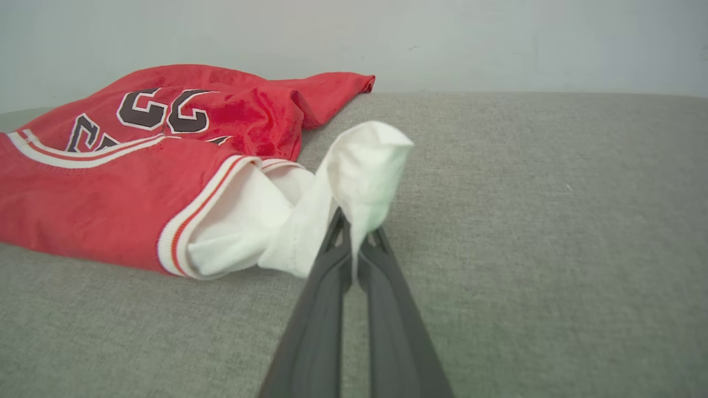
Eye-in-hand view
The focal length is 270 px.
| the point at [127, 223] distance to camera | 5.3 inches |
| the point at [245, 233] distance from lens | 4.8 inches |
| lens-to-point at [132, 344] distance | 4.8 inches |
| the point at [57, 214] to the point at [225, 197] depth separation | 0.8 inches |
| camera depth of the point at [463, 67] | 15.0 inches |
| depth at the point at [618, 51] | 13.2 inches |
